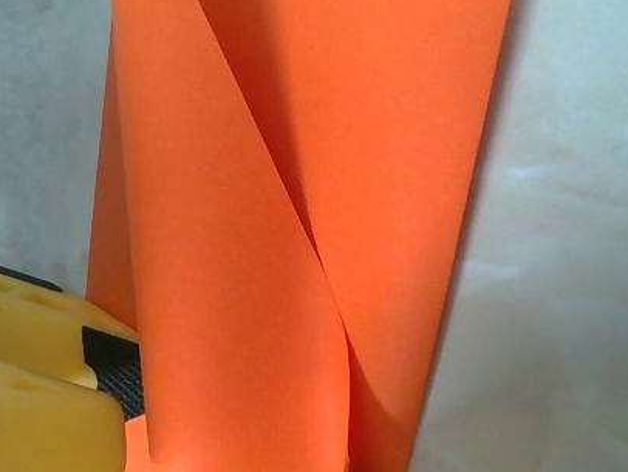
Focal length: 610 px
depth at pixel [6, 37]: 7 in.
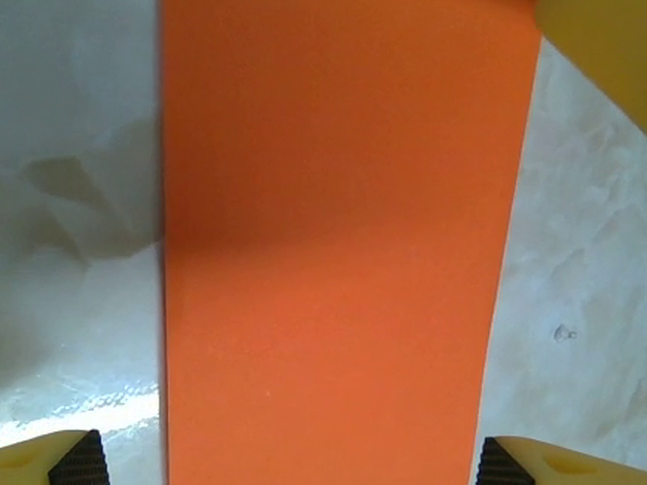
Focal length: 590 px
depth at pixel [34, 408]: 4 in.
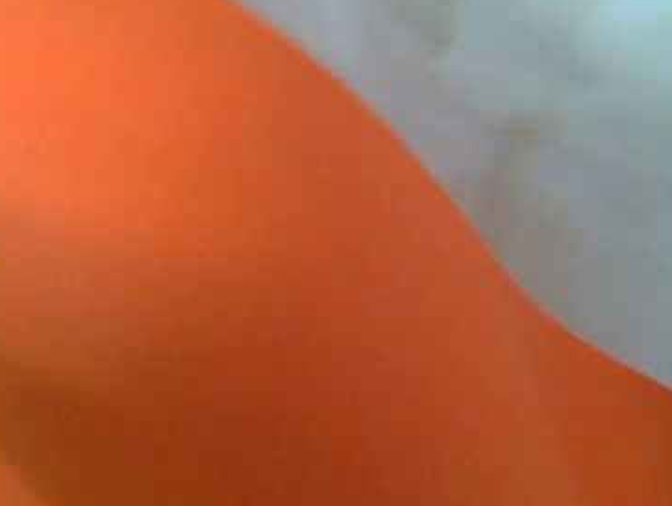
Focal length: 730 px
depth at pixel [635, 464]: 4 in.
